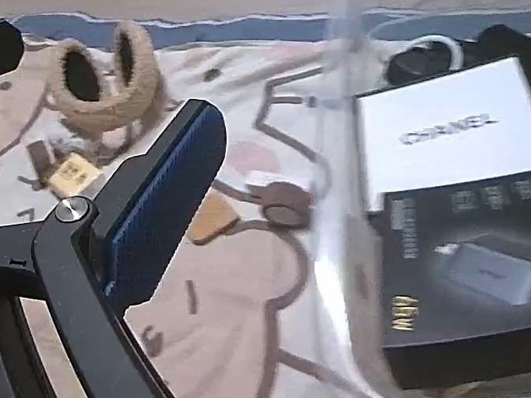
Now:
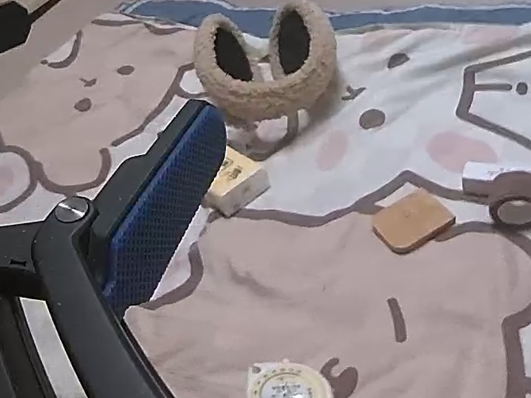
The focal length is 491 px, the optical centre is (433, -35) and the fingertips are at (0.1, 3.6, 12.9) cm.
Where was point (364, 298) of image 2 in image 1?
[170, 278]
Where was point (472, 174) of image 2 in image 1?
[254, 181]
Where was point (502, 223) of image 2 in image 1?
[275, 223]
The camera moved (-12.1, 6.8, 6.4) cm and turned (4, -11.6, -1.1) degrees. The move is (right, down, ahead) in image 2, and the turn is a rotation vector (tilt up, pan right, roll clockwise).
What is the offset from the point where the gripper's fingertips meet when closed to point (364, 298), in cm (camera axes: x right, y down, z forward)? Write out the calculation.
Match in image 1: (170, 278)
Lens distortion: too large to triangulate
Depth by eye ~ 27.1 cm
Right of the camera ~ -4.6 cm
Down from the camera ~ 22.3 cm
Offset = (right, down, depth) - fingertips = (-4.6, 22.3, 27.1) - (0.1, 3.6, 12.9) = (-4.7, 18.7, 14.2) cm
Between the fingers? no
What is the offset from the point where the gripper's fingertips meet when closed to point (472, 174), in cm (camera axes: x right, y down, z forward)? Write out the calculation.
Match in image 1: (254, 181)
Lens distortion: too large to triangulate
Depth by eye ~ 35.8 cm
Right of the camera ~ 3.1 cm
Down from the camera ~ 16.3 cm
Offset = (right, down, depth) - fingertips = (3.1, 16.3, 35.8) - (0.1, 3.6, 12.9) = (3.0, 12.7, 22.9) cm
Between the fingers? no
